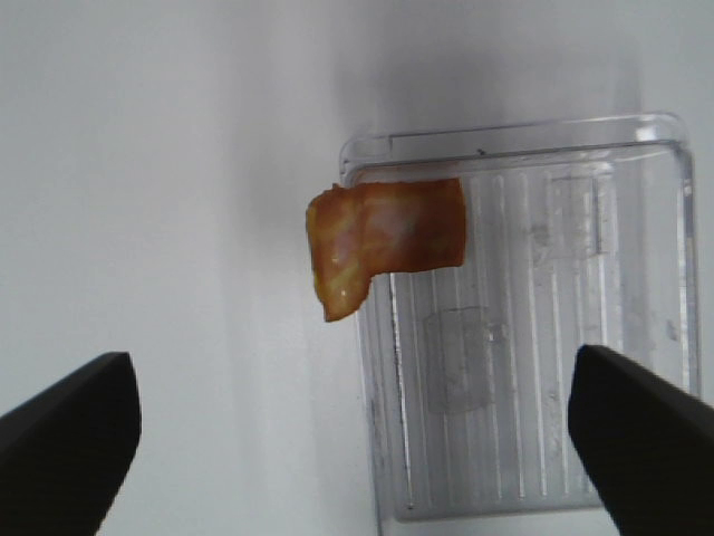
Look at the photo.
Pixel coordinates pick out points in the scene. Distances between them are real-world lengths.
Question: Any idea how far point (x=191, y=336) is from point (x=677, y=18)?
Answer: 27 cm

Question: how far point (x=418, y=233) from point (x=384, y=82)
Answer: 7 cm

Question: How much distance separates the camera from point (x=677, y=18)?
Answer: 26 cm

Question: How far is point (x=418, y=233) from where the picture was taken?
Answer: 26 cm

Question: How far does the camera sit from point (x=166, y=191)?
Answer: 26 cm

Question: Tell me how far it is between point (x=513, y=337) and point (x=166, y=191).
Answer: 18 cm

